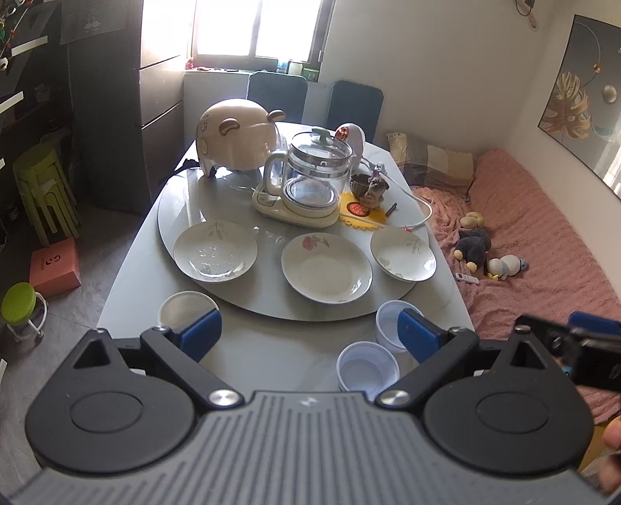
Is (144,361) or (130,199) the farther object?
(130,199)

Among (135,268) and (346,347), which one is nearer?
(346,347)

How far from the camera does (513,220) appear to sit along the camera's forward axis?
150.3cm

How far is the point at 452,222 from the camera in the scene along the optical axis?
1631 millimetres

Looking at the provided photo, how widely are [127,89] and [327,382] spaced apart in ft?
5.236

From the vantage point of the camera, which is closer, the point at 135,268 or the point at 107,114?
the point at 135,268

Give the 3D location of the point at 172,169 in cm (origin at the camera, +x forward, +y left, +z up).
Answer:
(185.0, 96.2, 53.2)

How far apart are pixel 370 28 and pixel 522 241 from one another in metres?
1.609

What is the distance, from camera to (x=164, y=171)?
174.1 centimetres

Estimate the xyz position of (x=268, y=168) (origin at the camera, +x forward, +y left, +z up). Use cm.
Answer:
(69.7, 10.2, 18.8)

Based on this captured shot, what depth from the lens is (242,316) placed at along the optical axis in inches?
22.09

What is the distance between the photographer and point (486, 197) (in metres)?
1.767

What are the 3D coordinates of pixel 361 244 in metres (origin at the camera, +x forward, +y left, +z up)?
(0.755, -0.137, 0.002)

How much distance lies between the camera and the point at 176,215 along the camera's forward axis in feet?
2.345

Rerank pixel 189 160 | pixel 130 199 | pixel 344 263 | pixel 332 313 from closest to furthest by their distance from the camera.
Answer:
1. pixel 332 313
2. pixel 344 263
3. pixel 189 160
4. pixel 130 199

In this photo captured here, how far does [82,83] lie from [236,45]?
1.052 m

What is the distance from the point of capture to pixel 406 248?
30.69 inches

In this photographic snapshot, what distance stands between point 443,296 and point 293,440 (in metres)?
0.753

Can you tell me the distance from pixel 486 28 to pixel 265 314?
2.215 m

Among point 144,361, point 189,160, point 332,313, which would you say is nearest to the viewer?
point 144,361

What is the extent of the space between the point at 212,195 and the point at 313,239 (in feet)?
1.084

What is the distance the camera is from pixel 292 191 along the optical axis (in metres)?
0.754

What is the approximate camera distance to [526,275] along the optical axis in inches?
50.95
